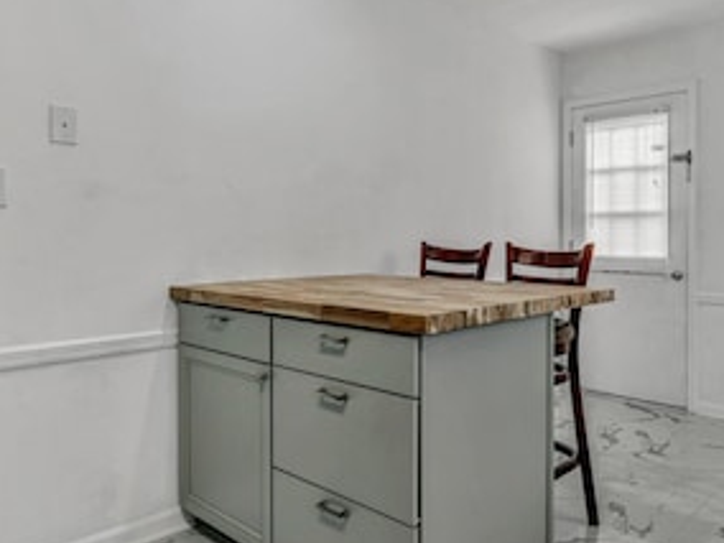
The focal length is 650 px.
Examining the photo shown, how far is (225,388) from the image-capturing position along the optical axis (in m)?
2.18

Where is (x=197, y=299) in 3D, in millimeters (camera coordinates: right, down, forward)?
(-543, 87, 2272)

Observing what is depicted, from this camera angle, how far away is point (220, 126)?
253 cm

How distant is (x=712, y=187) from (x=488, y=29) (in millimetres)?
1618

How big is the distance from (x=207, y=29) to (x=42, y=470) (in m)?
1.61

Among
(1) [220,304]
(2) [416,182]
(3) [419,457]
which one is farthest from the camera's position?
(2) [416,182]

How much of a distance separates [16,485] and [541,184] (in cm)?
328

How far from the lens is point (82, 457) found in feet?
7.35

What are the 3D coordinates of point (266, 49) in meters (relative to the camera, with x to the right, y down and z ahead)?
(-0.37, -0.91, 2.65)

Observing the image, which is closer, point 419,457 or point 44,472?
point 419,457

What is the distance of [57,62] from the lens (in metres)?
2.13

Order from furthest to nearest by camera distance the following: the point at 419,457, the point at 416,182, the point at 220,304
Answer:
the point at 416,182 > the point at 220,304 > the point at 419,457

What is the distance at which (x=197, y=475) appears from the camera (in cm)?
236

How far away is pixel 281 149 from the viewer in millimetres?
2728

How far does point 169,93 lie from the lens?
238cm

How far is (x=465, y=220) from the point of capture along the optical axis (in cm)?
366

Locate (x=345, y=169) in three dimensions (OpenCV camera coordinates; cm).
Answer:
(-6, -48, 299)

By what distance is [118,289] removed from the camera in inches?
90.4

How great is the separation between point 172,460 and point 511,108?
9.09 feet

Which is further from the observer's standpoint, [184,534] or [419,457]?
[184,534]

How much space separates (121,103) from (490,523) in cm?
179

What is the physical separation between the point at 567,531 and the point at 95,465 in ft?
5.40

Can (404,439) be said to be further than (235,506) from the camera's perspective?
No
